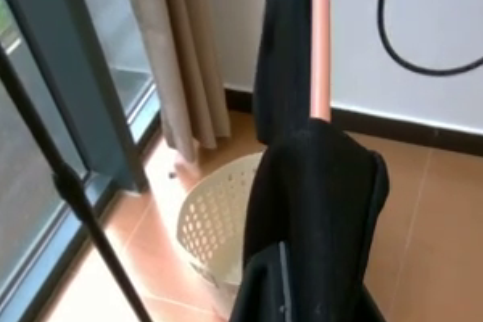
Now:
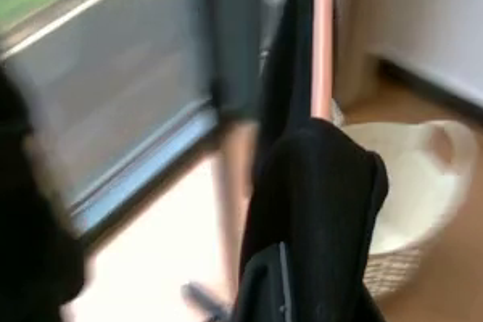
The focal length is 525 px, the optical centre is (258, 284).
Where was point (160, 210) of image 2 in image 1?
[69, 303]
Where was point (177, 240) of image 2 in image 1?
out of view
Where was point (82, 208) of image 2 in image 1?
out of view
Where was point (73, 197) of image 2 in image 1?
out of view
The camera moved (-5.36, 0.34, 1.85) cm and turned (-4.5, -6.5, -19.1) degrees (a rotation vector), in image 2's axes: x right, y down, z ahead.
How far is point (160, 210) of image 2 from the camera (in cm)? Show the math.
Match in image 1: (69, 303)
Lens distortion: small
Corrected for the turn = (69, 303) rotated by (4.5, 6.5, 19.1) degrees = (143, 211)
Parallax in x = 143 − 160 = -17 px
Pixels from centre = 143 − 258 = -115 px
Depth = (focal length × move right − pixels from centre × move ahead) / parallax = (525 × (-5.36) − (-115) × 1.85) / (-17) = (-2814 − (-212.75)) / (-17) = -2601.25 / (-17) = 153.0 cm
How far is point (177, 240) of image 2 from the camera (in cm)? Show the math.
Match in image 1: out of view, so can't triangulate
Depth ≈ 147.7 cm
